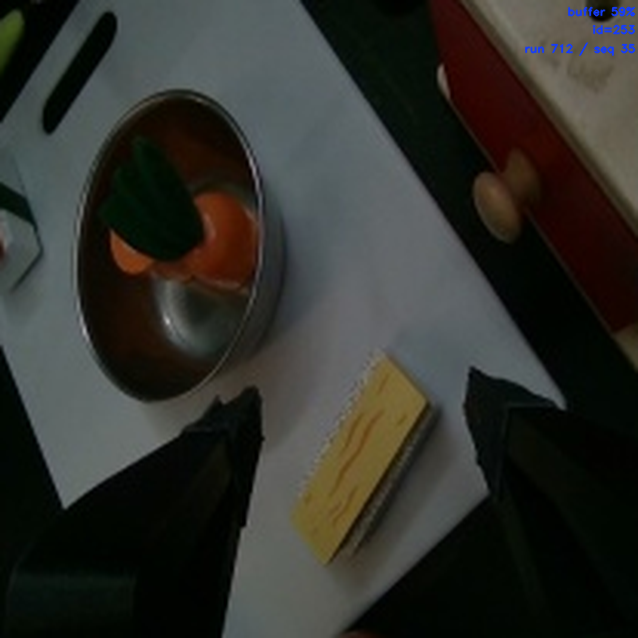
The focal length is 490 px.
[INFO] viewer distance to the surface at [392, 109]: 26 centimetres
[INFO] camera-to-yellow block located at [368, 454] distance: 22 centimetres
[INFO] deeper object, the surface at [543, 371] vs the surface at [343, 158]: the surface at [343, 158]
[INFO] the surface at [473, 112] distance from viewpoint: 22 centimetres
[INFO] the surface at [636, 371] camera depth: 21 centimetres
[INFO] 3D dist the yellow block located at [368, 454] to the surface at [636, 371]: 12 centimetres
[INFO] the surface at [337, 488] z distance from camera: 22 centimetres
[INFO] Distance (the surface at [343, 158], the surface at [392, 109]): 3 centimetres
